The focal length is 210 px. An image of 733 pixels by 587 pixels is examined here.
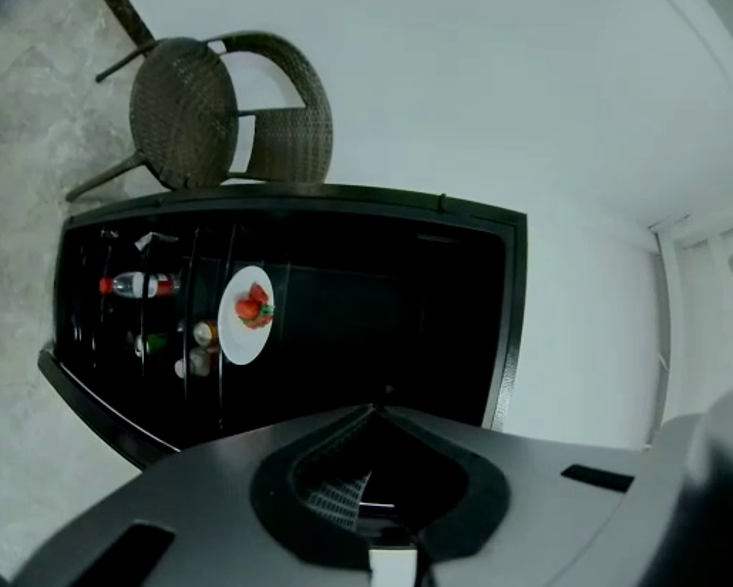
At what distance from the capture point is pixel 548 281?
739 mm

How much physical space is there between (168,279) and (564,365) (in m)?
1.445

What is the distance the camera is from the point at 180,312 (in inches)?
19.36

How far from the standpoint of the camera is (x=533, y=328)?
0.722 metres

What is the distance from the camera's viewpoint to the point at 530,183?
77.6 cm

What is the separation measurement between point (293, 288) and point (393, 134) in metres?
0.693

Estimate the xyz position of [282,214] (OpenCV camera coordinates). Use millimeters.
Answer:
(-100, -95, 240)

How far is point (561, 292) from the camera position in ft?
2.404

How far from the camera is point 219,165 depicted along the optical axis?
52.1 cm

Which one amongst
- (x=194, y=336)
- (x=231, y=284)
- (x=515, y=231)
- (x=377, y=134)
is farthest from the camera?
(x=377, y=134)

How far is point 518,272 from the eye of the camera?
0.212m

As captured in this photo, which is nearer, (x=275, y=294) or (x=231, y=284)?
(x=231, y=284)

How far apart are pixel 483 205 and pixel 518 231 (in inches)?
2.05

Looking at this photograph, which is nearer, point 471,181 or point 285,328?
point 285,328

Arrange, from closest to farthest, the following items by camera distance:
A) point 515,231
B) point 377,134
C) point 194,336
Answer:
point 515,231
point 194,336
point 377,134

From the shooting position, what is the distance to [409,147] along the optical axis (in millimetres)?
728

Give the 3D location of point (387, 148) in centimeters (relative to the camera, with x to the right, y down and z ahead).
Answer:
(7.9, -54.9, 72.8)

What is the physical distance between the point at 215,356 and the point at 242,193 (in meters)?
0.394

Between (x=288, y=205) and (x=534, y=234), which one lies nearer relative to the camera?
(x=288, y=205)

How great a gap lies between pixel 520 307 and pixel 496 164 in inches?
33.66

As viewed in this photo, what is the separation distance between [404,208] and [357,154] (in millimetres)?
673

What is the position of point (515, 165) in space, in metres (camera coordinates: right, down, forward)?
(0.637, -0.554, 0.737)

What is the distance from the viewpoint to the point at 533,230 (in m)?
0.759
